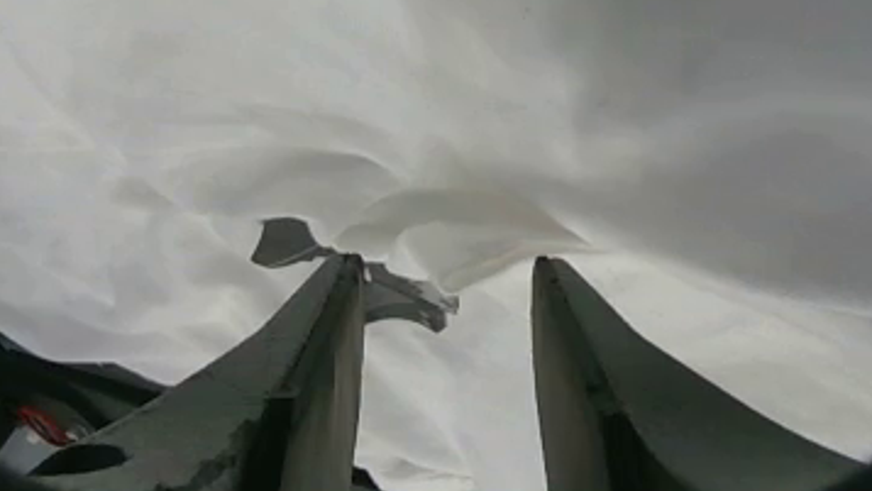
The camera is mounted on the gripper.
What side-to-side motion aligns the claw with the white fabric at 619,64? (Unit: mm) 25 mm to the right
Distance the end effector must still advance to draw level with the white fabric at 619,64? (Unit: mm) 14 mm
